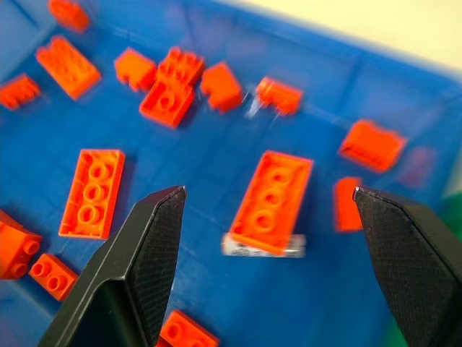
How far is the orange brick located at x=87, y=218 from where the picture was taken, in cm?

Around 19.8 centimeters

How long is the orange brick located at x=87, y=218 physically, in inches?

Around 2.5 inches

